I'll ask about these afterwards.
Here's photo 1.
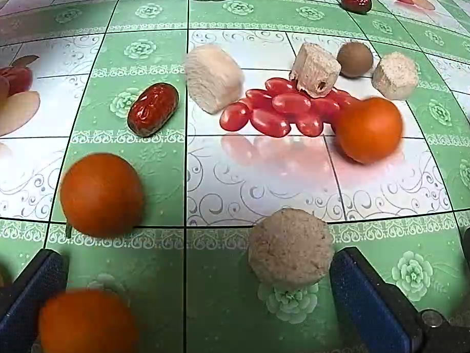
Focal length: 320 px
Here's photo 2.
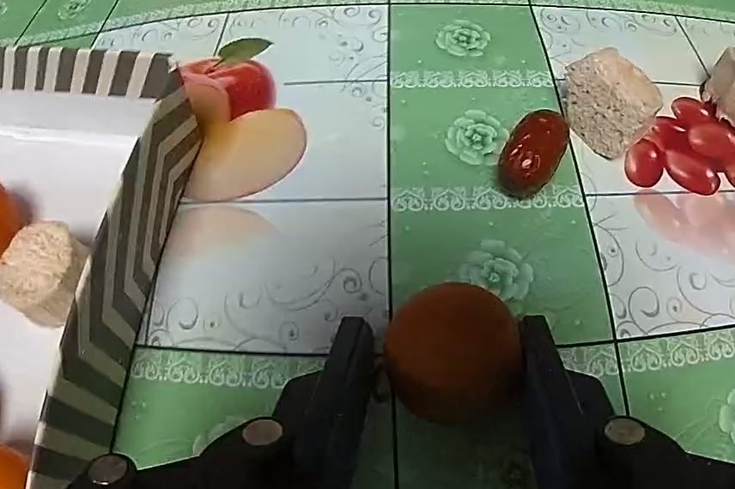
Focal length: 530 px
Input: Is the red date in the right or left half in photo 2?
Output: Right.
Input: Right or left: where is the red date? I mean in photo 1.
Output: Left.
